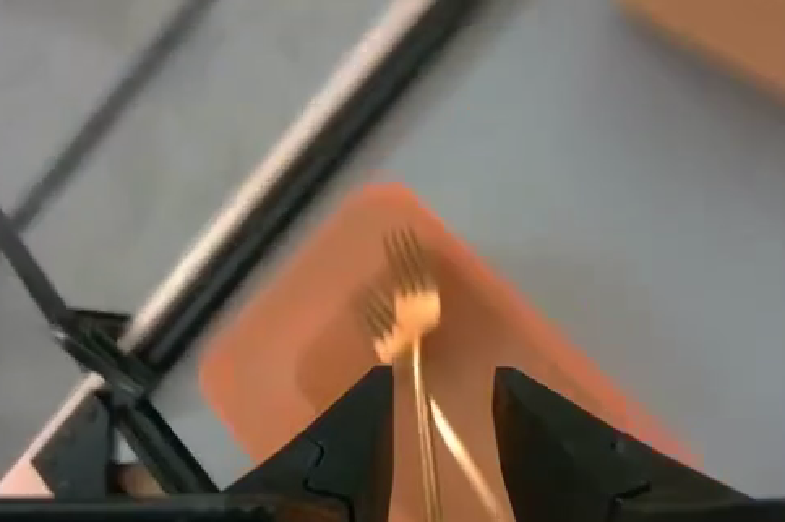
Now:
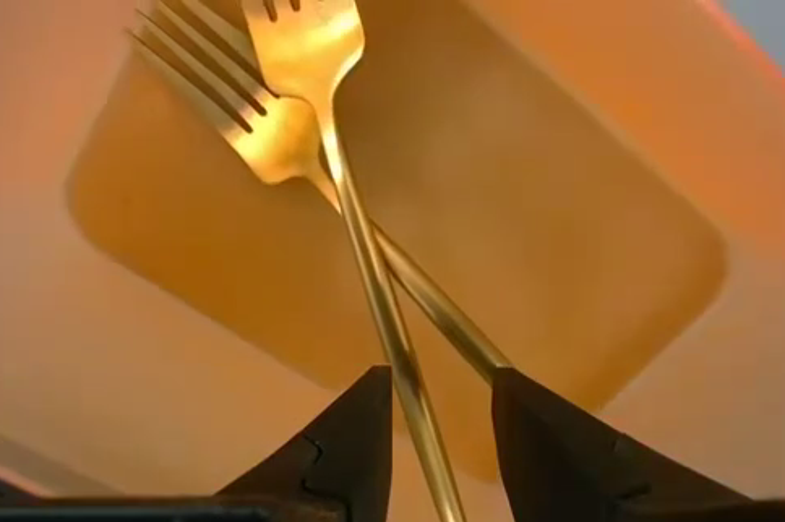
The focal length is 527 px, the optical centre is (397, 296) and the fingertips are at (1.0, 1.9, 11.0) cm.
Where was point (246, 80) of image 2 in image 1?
[387, 319]
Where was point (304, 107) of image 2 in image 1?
[407, 334]
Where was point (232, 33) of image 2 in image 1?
[388, 302]
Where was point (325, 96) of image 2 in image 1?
[417, 332]
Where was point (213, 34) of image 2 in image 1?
[379, 302]
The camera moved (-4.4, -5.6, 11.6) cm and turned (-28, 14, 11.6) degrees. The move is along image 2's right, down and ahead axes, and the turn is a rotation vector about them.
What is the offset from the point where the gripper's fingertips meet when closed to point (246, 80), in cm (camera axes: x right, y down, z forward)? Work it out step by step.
Match in image 1: (387, 319)
Lens distortion: small
With the camera's turn undone = (387, 319) rotated by (28, -14, -11.6) degrees = (221, 57)
Disparity in x = 221 − 246 = -25 px
Pixels from centre = 221 − 397 = -176 px
Depth = (focal length × move right − pixels from centre × move ahead) ÷ disparity = (527 × (-4.4) − (-176) × 11.6) ÷ (-25) = (-2318.8 − (-2041.6)) ÷ (-25) = -277.2 ÷ (-25) = 11.1 cm
Right of the camera = (x − centre x) × depth ÷ focal length = (246 − 397) × 11.1 ÷ 527 = -3.2 cm
Down from the camera = (y − centre y) × depth ÷ focal length = (80 − 296) × 11.1 ÷ 527 = -4.5 cm
Offset = (right, down, depth) − fingertips = (-3.2, -4.5, 11.1) − (1.0, 1.9, 11.0) = (-4.2, -6.4, 0.1) cm
Would the fingertips close on that exact spot? no
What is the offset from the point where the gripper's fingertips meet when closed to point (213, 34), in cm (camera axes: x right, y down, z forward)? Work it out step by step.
Match in image 1: (379, 302)
Lens distortion: small
With the camera's turn undone = (379, 302) rotated by (28, -14, -11.6) degrees = (206, 37)
Disparity in x = 206 − 213 = -7 px, too small to triangulate
Estimated depth ≈ 12.0 cm
Right of the camera = (x − centre x) × depth ÷ focal length = (213 − 397) × 12.0 ÷ 527 = -4.2 cm
Down from the camera = (y − centre y) × depth ÷ focal length = (34 − 296) × 12.0 ÷ 527 = -6.0 cm
Offset = (right, down, depth) − fingertips = (-4.2, -6.0, 12.0) − (1.0, 1.9, 11.0) = (-5.2, -7.9, 1.0) cm
Would the fingertips close on that exact spot? no
